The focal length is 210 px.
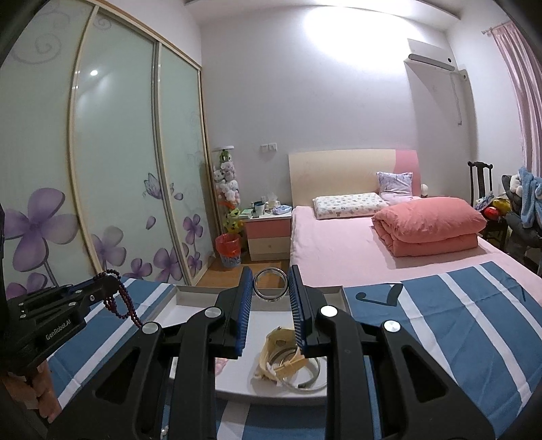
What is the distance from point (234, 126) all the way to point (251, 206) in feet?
2.946

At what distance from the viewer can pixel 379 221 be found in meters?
1.336

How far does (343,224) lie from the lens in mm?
1546

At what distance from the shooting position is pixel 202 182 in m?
2.066

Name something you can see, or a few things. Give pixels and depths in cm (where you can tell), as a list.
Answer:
- silver bangle [271,283]
- tray [190,298]: 37.4 cm

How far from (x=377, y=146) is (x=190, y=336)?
233.9 cm

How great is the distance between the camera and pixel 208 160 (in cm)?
217.8

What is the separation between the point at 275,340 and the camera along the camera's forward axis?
0.252m

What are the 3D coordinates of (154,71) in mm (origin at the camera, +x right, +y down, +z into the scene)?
(-920, -1177, 1157)

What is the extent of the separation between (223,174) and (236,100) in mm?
855

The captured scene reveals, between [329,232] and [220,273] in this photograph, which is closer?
[329,232]

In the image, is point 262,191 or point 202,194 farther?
point 262,191

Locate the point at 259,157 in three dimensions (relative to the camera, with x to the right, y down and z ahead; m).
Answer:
(-0.113, -0.659, 2.133)

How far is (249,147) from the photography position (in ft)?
6.955

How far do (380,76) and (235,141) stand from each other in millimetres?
1822

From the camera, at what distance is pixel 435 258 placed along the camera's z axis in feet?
2.891

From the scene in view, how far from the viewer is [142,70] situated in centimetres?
103.6

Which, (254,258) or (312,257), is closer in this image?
(312,257)
